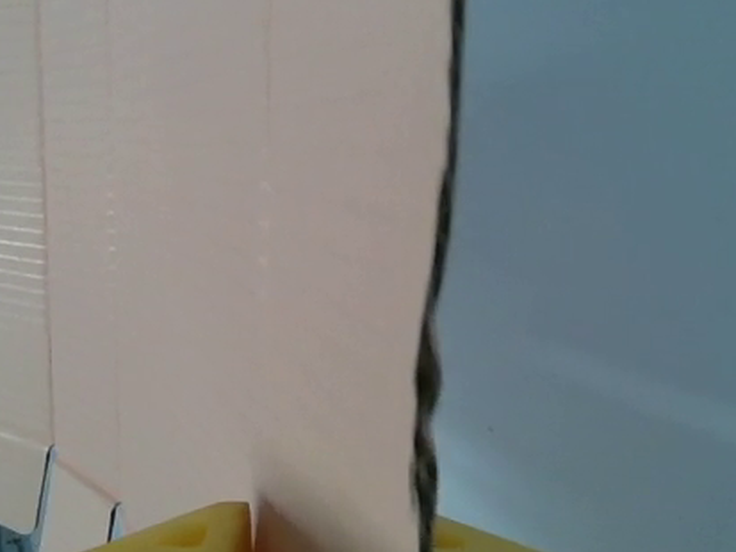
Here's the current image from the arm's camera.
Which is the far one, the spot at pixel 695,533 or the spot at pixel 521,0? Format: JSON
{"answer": "spot at pixel 521,0"}
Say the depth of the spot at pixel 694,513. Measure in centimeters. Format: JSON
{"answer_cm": 22.5}
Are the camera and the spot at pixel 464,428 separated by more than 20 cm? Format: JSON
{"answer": true}
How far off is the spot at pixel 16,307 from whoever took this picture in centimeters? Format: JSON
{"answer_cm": 20.7}
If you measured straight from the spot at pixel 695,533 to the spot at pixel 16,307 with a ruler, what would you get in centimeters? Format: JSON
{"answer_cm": 22.0}
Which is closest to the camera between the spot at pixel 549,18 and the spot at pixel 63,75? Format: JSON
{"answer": "spot at pixel 63,75"}
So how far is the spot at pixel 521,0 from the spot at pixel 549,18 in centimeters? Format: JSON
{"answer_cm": 3.8}
